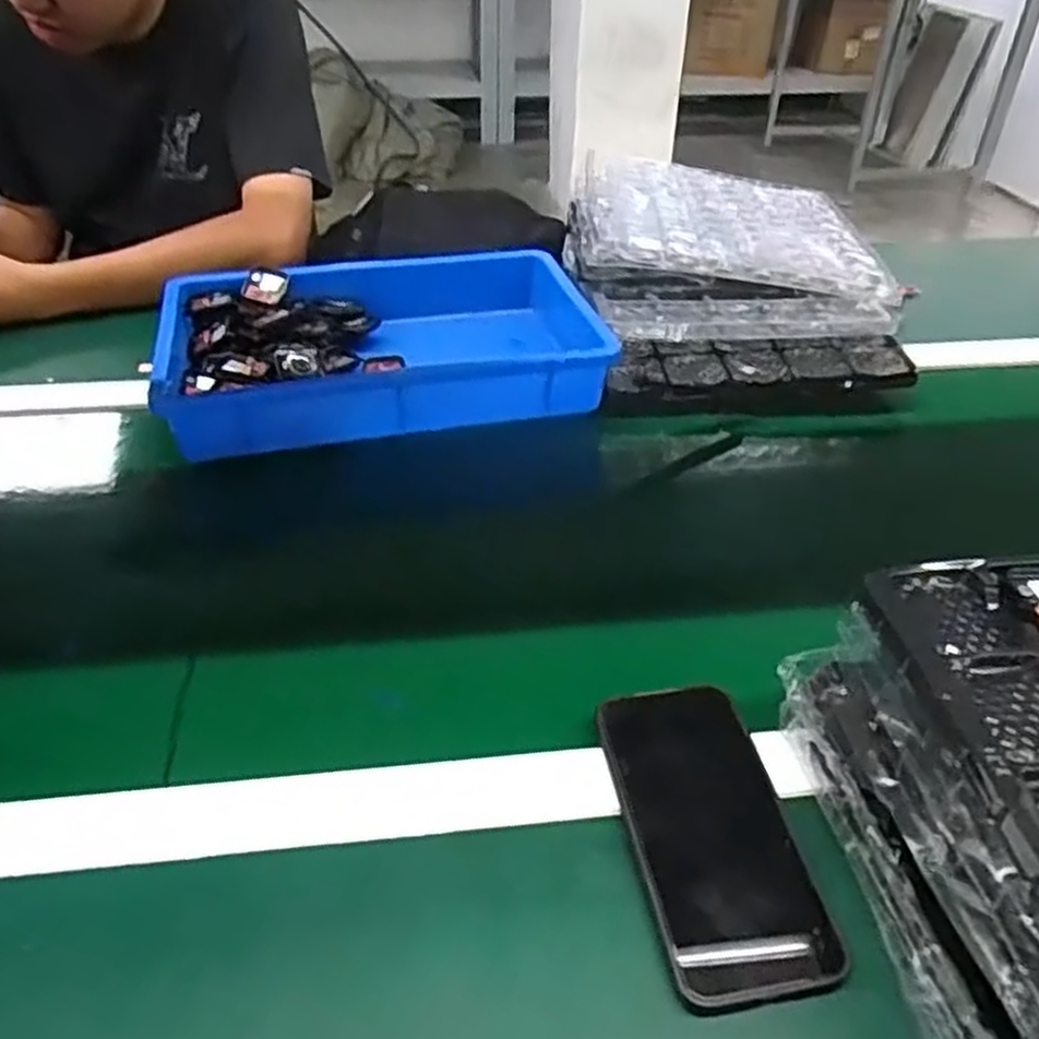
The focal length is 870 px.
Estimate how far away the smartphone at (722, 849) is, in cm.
43.0
